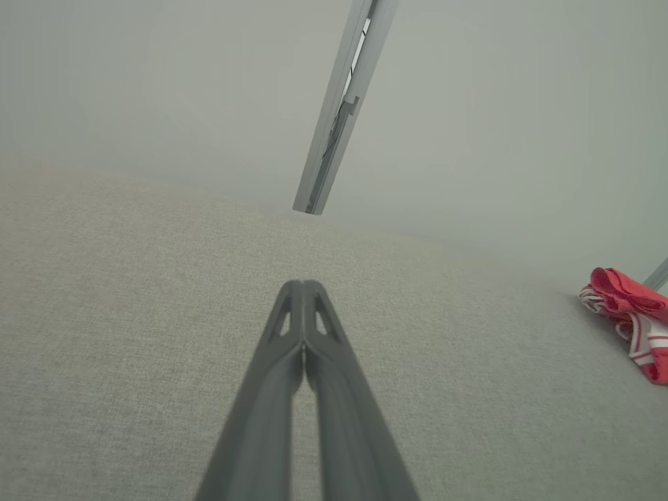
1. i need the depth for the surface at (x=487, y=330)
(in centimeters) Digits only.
35
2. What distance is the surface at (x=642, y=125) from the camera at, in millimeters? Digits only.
754
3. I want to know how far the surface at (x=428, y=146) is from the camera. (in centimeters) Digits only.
74
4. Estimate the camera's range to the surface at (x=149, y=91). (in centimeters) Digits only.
58
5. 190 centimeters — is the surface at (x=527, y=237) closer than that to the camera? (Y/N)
Y
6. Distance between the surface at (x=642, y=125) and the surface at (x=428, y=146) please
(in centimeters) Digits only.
47
